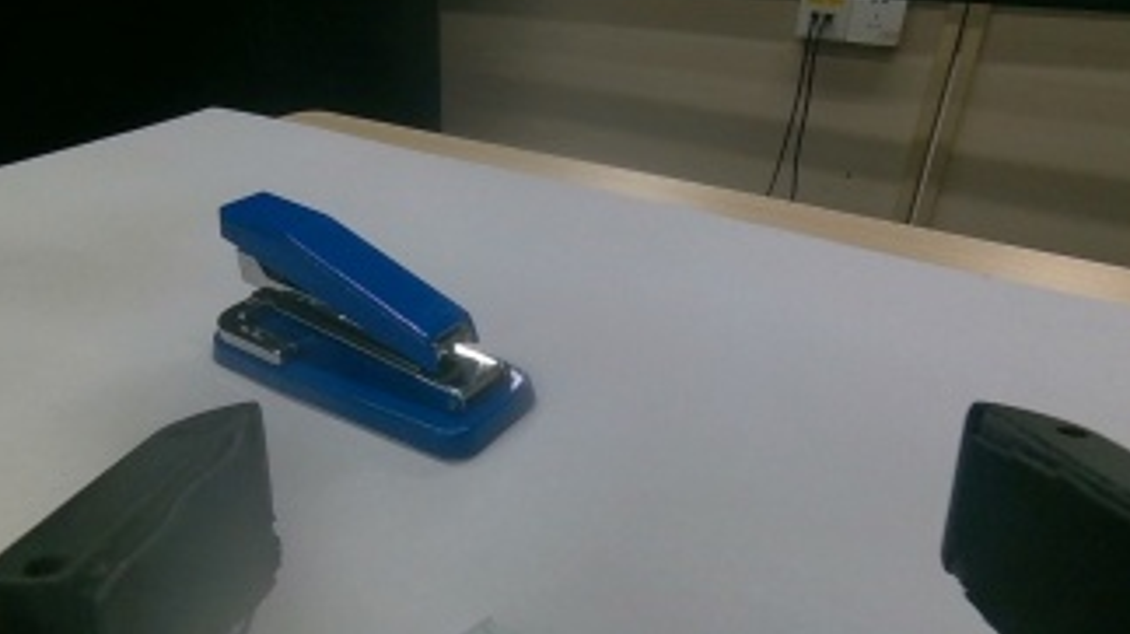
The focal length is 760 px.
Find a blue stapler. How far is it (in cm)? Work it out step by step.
Position in the image: (344, 334)
Edge pixels: (331, 412), (394, 264)
Size in the image = √((394 − 331)² + (412 − 264)²) = 161 px
Actual size ≈ 5.8 cm
Depth = focal length × actual size ÷ size in the image = 760 × 5.8 ÷ 161 = 27.4 cm
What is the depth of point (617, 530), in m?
0.227
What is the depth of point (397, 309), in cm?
25.8
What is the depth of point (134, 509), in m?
0.062
